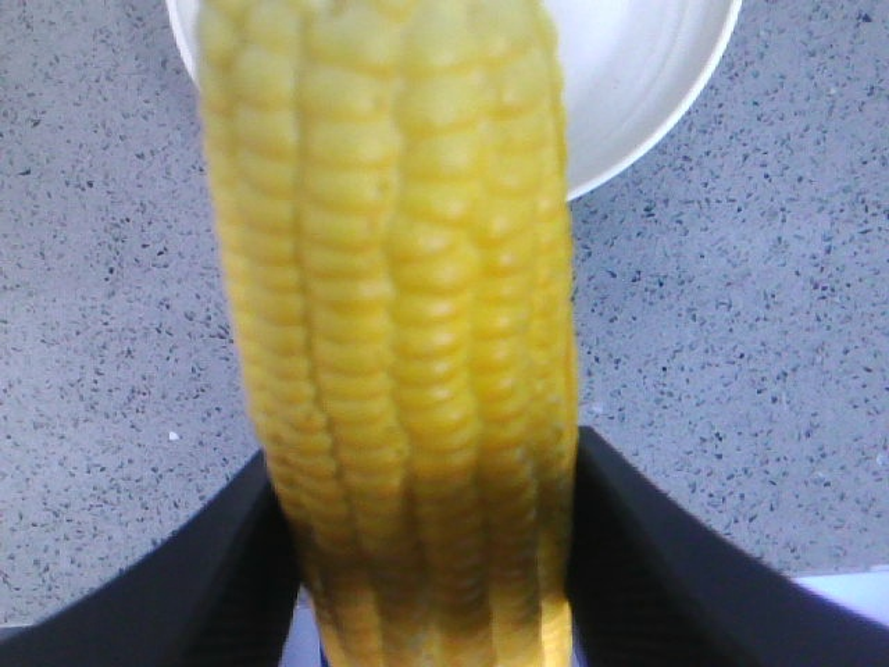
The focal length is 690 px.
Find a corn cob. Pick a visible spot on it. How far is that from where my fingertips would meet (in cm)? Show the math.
Where the fingertips would meet: pixel (429, 477), depth: about 12.0 cm
Corn cob: pixel (396, 321), depth: about 7.9 cm
Forward = object depth - fingertip depth = 7.9 - 12.0 = -4.1 cm
Right of the fingertips: about -0.4 cm
Down from the fingertips: about -2.8 cm
Distance = sqrt(forward^2 + right^2 + down^2) = sqrt((-4.1)^2 + (-0.4)^2 + (-2.8)^2) = 5.0 cm
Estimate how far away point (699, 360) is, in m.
0.240
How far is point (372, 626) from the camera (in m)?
0.098
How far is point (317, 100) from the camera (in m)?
0.070
